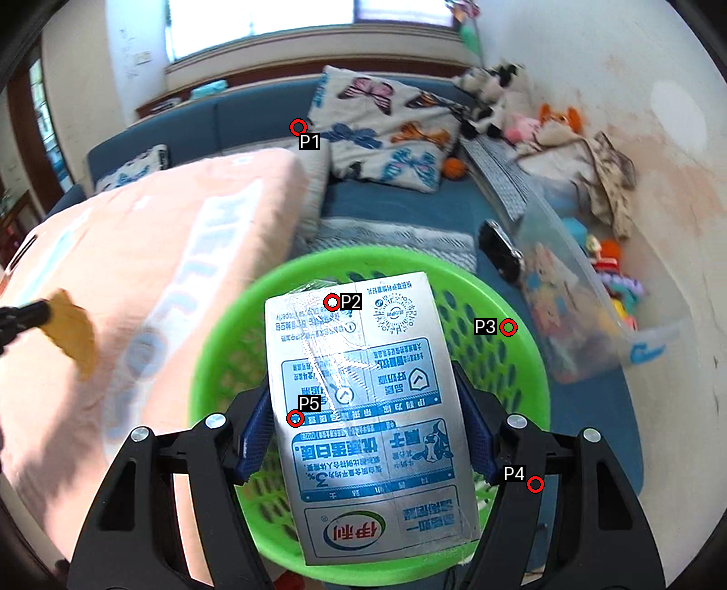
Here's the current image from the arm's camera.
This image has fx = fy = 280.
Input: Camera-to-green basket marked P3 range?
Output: Approx. 0.209 metres
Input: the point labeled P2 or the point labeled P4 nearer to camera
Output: The point labeled P4
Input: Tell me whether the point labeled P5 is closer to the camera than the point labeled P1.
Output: Yes
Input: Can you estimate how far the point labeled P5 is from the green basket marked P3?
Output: Approx. 0.189 metres
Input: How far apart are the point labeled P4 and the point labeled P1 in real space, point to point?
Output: Approx. 1.257 metres
